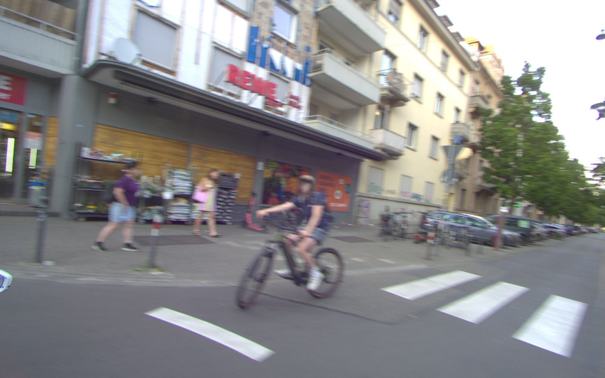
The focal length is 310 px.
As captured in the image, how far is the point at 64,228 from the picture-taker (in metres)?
6.63

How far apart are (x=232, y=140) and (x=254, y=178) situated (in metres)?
1.62

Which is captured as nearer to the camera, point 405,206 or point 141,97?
point 141,97

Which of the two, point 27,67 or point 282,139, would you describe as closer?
point 27,67

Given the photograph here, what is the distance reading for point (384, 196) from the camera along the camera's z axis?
19207 mm

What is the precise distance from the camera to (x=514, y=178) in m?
21.9

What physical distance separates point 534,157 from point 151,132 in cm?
2678

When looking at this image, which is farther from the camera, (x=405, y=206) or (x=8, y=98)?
(x=405, y=206)

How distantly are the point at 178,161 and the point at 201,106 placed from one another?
7.16 ft

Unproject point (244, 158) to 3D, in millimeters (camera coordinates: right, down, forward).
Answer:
(-2224, -1414, 11639)

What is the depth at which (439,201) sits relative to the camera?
25.6 meters

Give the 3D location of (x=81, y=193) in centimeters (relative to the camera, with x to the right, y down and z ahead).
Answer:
(-577, -10, 808)

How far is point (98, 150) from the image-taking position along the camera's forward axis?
27.1ft

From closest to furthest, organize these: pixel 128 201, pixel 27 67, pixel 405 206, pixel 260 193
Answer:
pixel 128 201 < pixel 27 67 < pixel 260 193 < pixel 405 206

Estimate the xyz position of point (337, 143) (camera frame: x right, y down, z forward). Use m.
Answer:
(1.37, -2.14, 12.70)

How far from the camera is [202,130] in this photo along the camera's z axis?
10.3m

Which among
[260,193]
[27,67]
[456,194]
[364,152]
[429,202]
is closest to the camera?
[27,67]

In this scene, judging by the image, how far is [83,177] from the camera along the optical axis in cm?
785

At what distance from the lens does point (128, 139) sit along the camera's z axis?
8.81 m

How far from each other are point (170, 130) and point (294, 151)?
17.5 ft

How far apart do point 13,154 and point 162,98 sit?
558 cm

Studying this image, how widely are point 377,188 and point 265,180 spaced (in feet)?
28.4

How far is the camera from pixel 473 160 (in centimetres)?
3096
